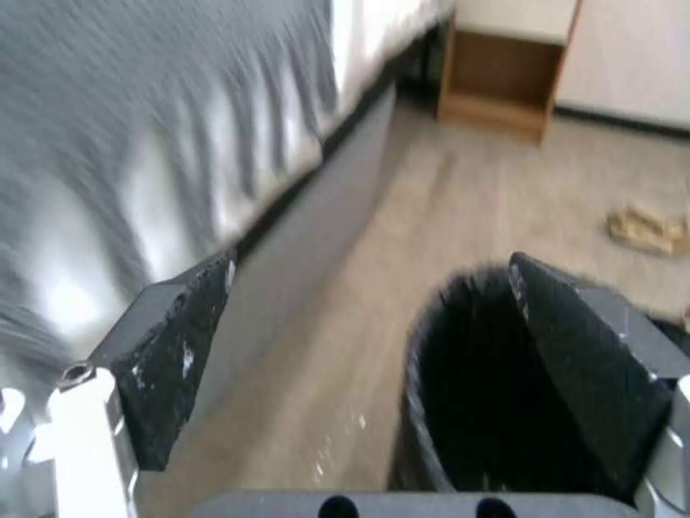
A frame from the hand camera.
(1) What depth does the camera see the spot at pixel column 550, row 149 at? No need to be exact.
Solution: 126 cm
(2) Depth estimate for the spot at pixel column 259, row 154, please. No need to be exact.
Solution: 31 cm
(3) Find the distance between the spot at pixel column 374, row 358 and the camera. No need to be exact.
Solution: 62 cm
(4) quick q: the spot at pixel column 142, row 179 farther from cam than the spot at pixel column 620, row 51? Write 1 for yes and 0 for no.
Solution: 0
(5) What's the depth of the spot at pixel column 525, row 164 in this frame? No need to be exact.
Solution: 117 cm
